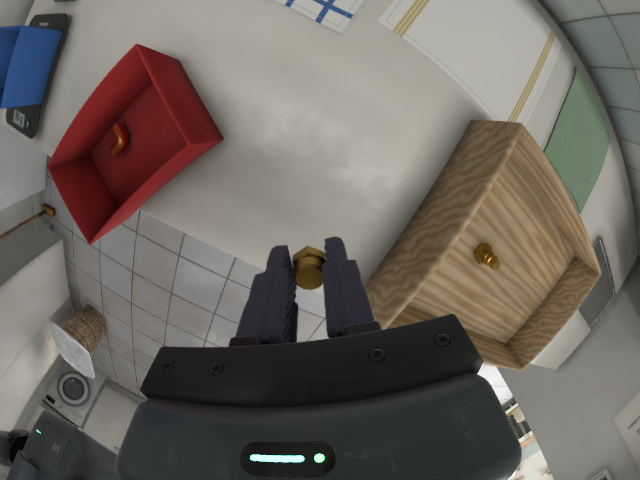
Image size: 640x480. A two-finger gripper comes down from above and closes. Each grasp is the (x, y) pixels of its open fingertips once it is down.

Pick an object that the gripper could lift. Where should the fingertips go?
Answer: [[465, 268], [500, 238]]

